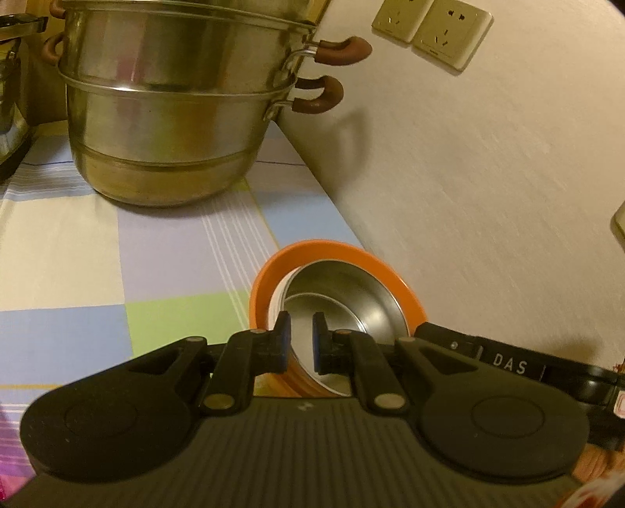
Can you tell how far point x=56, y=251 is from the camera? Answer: Maybe 21.1 centimetres.
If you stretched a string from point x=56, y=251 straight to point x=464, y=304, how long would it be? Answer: I'd say 42.9 centimetres.
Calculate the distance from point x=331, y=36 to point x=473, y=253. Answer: Somewhere around 41.1 centimetres.
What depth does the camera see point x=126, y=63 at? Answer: Estimated at 15.7 centimetres.
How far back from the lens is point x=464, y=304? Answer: Roughly 27.6 centimetres from the viewpoint.
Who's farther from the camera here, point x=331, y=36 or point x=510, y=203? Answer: I think point x=331, y=36.
